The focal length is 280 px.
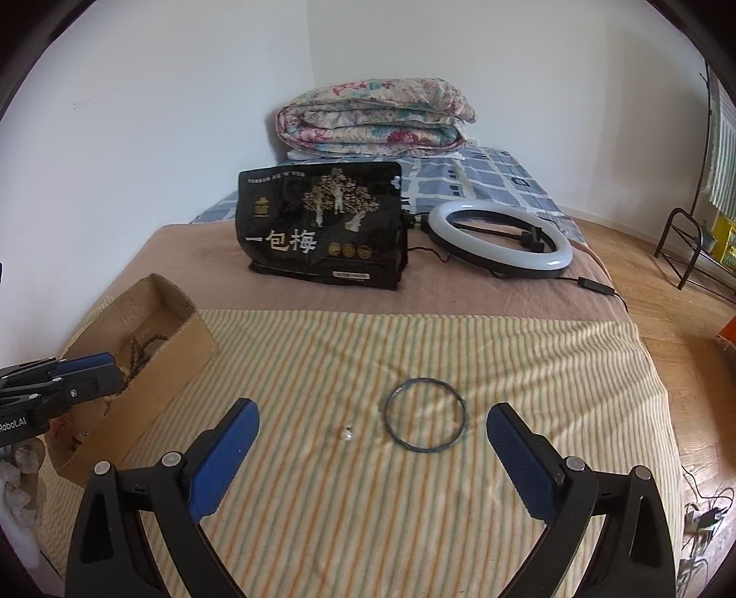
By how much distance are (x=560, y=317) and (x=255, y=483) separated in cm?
37.3

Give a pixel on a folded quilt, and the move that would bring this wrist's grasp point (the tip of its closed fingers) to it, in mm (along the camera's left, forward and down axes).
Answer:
[373, 117], offset (-13, 715, -771)

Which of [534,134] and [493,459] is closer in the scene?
[493,459]

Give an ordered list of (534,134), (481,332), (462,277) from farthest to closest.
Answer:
(534,134)
(462,277)
(481,332)

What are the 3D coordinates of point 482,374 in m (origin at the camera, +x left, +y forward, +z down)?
(-0.105, 0.248, 0.051)

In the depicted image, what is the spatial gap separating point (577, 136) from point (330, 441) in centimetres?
173.3

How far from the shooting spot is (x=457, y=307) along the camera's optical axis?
32.3 cm

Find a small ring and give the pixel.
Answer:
(346,433)

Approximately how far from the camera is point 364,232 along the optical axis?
31.3 centimetres

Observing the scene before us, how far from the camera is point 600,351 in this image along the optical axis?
242 millimetres

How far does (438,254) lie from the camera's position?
404mm

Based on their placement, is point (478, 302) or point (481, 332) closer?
point (481, 332)

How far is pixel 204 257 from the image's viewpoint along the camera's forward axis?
45.5 cm

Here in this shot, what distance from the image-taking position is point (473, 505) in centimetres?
16.8

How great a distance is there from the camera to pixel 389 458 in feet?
0.663

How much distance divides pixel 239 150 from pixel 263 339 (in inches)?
33.85

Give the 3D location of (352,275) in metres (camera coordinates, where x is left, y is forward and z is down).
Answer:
(0.021, 0.346, -0.054)

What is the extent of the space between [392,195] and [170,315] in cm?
33.3

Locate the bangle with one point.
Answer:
[424, 422]

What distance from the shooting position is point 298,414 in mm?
234

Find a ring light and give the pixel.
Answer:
(499, 242)

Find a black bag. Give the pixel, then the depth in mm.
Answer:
(322, 226), 334 mm
